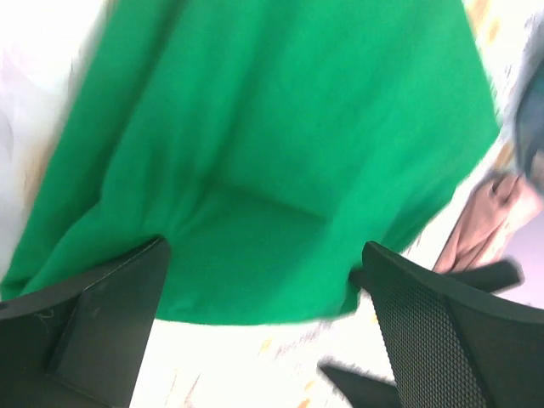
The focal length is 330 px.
**Question:** Out of the spot at pixel (535, 158) and the spot at pixel (216, 245), which is closer in? Answer in a sentence.
**Answer:** That would be the spot at pixel (216, 245).

**Question:** What's the camera depth reading for the spot at pixel (390, 106)? Answer in a sentence.
**Answer:** I'd estimate 19.7 cm.

**Question:** How far does the camera sit from the spot at pixel (308, 252)? Tell me briefly.
**Answer:** 20.6 cm from the camera.

**Question:** What's the z-distance of the spot at pixel (366, 162) from the camera? Tell me briefly.
**Answer:** 20.6 cm.

**Question:** Check if the spot at pixel (193, 307) is closer to camera than the spot at pixel (443, 325). Yes or no?
**Answer:** no

